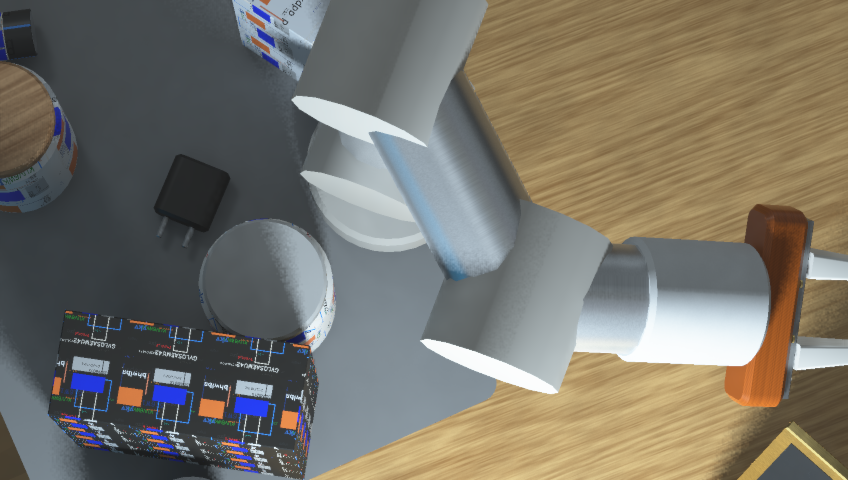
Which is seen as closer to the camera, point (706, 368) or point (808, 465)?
point (808, 465)

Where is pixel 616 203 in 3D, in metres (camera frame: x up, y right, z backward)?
(0.025, 0.132, -2.276)

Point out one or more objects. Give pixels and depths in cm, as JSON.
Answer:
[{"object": "jar", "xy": [268, 284], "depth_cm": 215.4}, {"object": "charger", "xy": [190, 195], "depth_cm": 225.7}]

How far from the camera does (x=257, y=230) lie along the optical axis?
2160mm

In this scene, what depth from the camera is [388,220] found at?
223.7 centimetres

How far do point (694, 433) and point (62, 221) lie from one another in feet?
1.50

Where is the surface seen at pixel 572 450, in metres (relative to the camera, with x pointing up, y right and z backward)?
(-0.143, 0.101, -2.248)

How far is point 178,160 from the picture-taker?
7.421 feet

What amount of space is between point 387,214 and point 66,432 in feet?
0.83

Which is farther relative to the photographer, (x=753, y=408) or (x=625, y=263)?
(x=753, y=408)

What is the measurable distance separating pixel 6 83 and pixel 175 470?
0.29m

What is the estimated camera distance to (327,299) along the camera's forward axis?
7.121 feet

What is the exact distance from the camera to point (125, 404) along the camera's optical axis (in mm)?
2050

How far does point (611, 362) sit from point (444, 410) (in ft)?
0.39

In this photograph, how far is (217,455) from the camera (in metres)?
2.15

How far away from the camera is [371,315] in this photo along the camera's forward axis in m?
2.26

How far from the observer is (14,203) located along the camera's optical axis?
7.319 ft

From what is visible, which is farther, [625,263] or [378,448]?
[378,448]
